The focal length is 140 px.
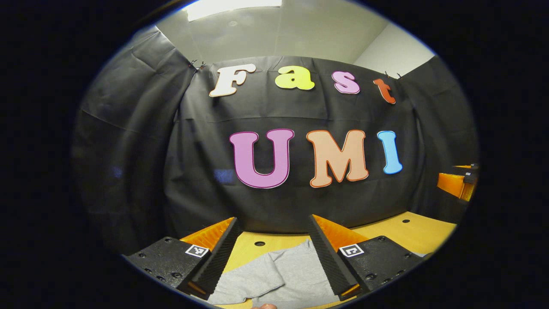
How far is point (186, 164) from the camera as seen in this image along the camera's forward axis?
0.65 meters

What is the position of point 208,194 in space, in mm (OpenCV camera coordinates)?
(-351, 225, 650)

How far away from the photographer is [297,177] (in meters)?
0.64

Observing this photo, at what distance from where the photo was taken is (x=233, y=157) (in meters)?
0.67

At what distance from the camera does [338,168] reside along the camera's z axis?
623 millimetres

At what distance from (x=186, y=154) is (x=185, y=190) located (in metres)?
0.23

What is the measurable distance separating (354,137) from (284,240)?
0.71 m

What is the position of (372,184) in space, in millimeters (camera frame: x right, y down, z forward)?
(532, 167, 593)

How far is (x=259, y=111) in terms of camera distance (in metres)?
0.70

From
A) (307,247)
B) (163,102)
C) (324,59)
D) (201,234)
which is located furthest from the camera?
(324,59)

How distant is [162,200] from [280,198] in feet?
2.16

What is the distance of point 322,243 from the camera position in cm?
8.5

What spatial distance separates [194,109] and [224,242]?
0.86 meters

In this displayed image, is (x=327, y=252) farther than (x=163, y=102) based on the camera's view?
No

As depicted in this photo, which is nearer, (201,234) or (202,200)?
(201,234)

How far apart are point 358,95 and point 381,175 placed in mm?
593

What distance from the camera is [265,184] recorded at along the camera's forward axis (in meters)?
0.65

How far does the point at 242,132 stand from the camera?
67.9 cm

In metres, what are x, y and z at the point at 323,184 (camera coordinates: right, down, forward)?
(0.240, 0.152, 0.621)

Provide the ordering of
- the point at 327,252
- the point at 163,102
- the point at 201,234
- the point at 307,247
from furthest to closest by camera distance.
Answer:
1. the point at 163,102
2. the point at 307,247
3. the point at 201,234
4. the point at 327,252

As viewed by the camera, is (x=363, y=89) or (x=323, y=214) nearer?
(x=323, y=214)

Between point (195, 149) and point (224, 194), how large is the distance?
12.58 inches

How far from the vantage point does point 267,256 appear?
0.42m
